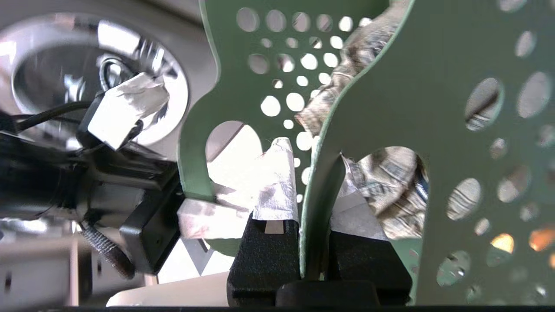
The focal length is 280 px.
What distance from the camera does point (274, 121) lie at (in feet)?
0.824

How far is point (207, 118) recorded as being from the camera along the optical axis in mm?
220

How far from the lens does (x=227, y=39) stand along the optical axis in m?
0.223

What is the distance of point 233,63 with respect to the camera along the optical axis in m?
0.228

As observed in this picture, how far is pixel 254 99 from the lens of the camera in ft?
0.783

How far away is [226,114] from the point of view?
228mm

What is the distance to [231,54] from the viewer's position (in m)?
0.226

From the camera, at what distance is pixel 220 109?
226 mm
